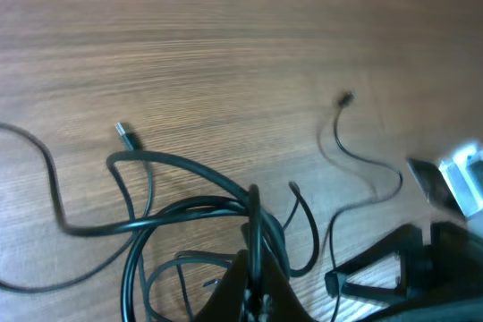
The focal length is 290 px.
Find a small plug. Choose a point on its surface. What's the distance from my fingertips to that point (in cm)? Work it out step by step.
Where the fingertips would meet: pixel (255, 264), depth ≈ 9.5 cm
Small plug: pixel (129, 138), depth ≈ 27.3 cm
Forward = object depth - fingertip depth = 27.3 - 9.5 = 17.8 cm
Right of the fingertips ≈ -12.1 cm
Down from the fingertips ≈ -5.6 cm
Total distance = √(forward² + right² + down²) = √(17.8² + (-12.1)² + (-5.6)²) = 22.2 cm
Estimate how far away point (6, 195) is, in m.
0.229
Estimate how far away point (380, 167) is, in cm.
38.8
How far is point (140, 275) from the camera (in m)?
0.255
